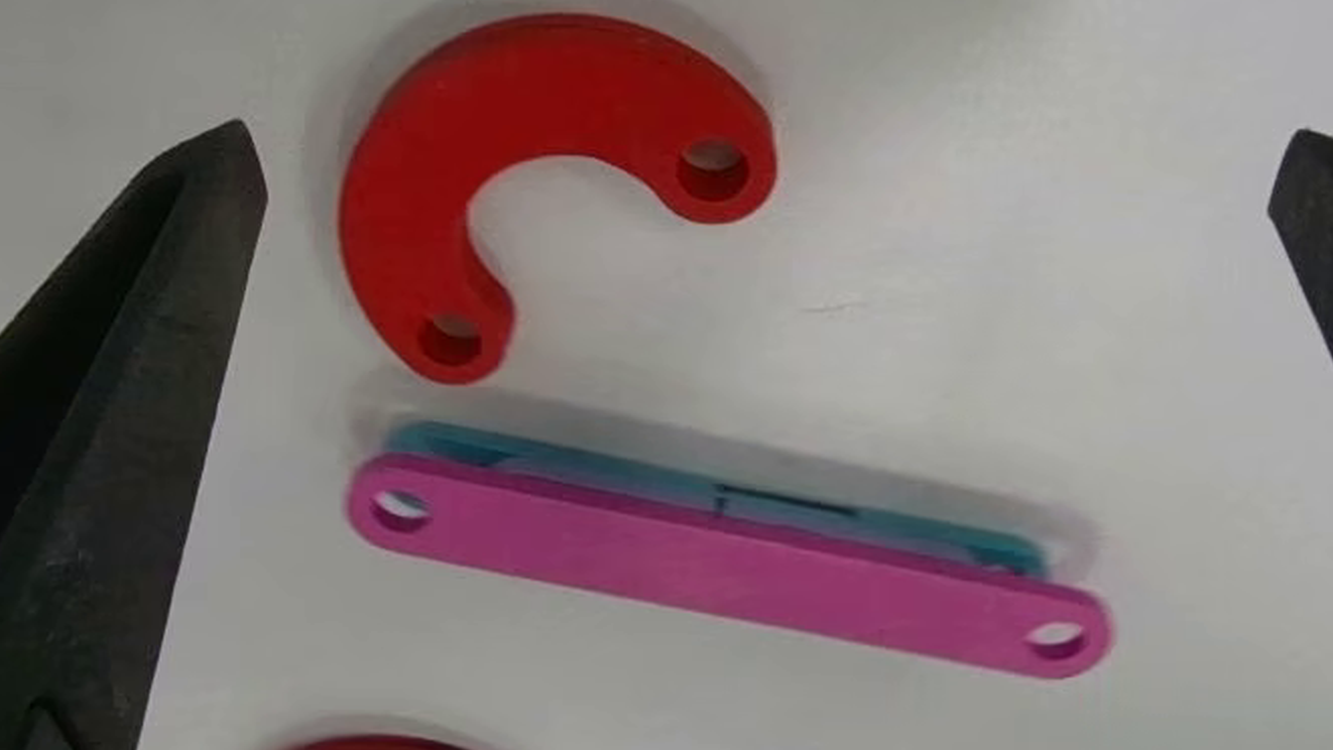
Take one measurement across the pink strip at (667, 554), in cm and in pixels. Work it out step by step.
Real span ≈ 13.1 cm
Edge pixels: (349, 491), (1109, 643)
Span in pixels = √((1109 − 349)² + (643 − 491)²) = 775 px
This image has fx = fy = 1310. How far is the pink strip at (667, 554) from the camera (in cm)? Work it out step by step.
Distance = focal length × real span ÷ span in pixels = 1310 × 13.1 ÷ 775 = 22.1 cm
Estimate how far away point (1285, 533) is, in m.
0.222
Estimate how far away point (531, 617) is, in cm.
24.5
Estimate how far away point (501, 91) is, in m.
0.180
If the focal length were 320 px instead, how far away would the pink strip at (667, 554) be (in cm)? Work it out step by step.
Distance = focal length × real span ÷ span in pixels = 320 × 13.1 ÷ 775 = 5.4 cm
